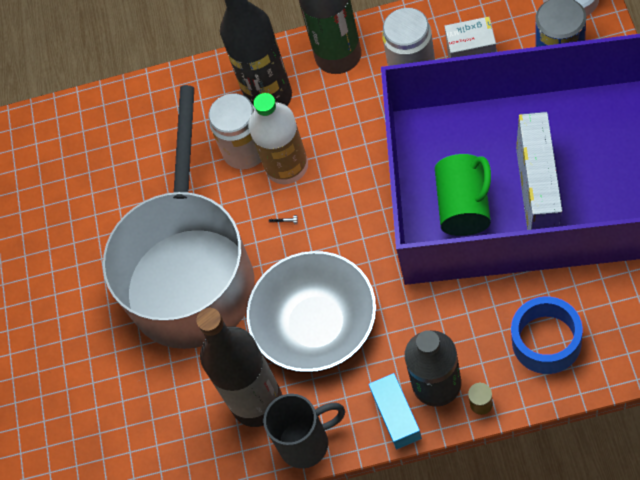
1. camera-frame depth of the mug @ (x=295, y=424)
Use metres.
Seen from the camera, the mug @ (x=295, y=424) lies at a depth of 1.84 m.
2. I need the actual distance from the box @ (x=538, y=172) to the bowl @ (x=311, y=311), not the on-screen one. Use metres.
The 3D distance between the box @ (x=538, y=172) and the bowl @ (x=311, y=311) comes to 0.38 m.
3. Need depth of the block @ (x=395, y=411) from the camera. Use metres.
The camera's distance to the block @ (x=395, y=411) comes out to 1.79 m.
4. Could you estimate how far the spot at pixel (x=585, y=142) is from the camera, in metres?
The camera's distance to the spot at pixel (x=585, y=142) comes out to 1.97 m.
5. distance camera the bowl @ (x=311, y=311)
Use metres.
From the viewpoint of this photo, the bowl @ (x=311, y=311) is 1.92 m away.
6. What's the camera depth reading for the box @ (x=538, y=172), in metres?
Looking through the camera, the box @ (x=538, y=172) is about 1.85 m away.
